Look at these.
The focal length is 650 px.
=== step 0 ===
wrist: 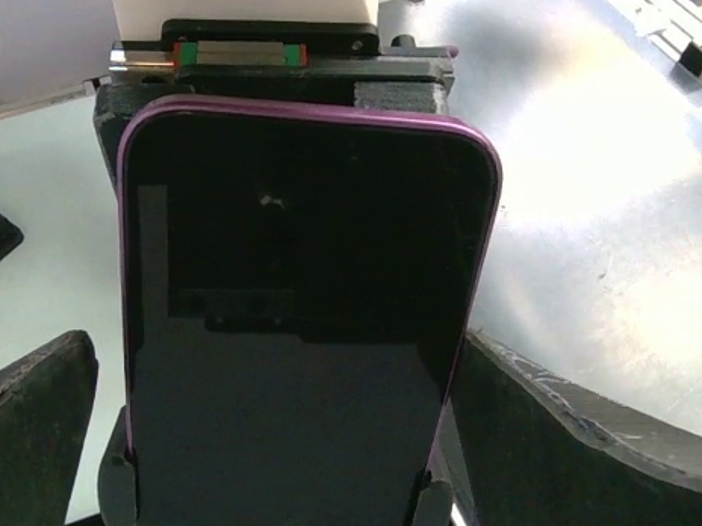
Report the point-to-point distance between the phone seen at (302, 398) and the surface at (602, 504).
7.1 cm
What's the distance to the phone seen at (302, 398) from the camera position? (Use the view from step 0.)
14.0 cm
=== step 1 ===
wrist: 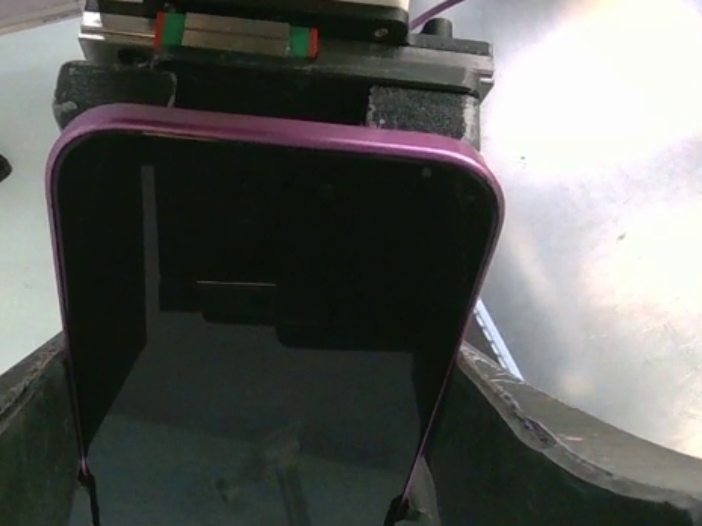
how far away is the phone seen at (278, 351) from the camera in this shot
11.4 cm
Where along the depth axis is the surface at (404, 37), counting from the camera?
12.6 cm
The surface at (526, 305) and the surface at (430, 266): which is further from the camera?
the surface at (526, 305)
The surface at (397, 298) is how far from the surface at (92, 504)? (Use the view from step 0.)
38.1 cm
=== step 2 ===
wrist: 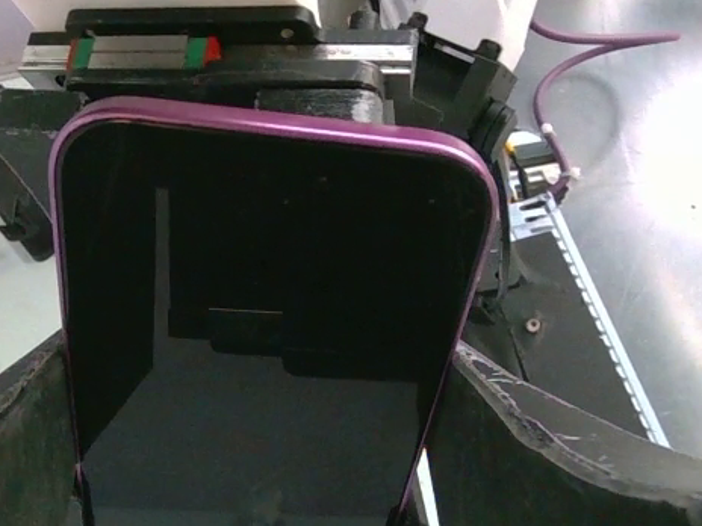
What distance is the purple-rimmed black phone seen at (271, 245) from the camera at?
10.1 cm
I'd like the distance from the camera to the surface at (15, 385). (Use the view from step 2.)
10.0 cm
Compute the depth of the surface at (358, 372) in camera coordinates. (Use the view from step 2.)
11.6 cm
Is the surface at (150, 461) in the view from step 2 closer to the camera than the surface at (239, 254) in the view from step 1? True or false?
false
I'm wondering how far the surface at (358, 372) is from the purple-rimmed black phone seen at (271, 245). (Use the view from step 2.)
3.0 cm
